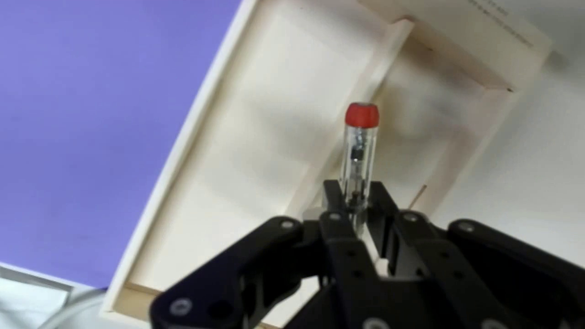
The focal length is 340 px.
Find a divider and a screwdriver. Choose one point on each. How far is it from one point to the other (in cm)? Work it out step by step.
Divider: at (388, 57), depth ~ 22.2 cm
Screwdriver: at (358, 151), depth ~ 15.1 cm
Offset in the image plane ~ 7.3 cm
Depth offset = 22.2 - 15.1 = 7.1 cm
Distance = sqrt(offset in the image plane**2 + depth offset**2) = sqrt(7.3**2 + 7.1**2) = 10.2 cm
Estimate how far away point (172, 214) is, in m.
0.23
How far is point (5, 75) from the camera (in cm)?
19.4
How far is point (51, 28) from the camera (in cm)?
19.0
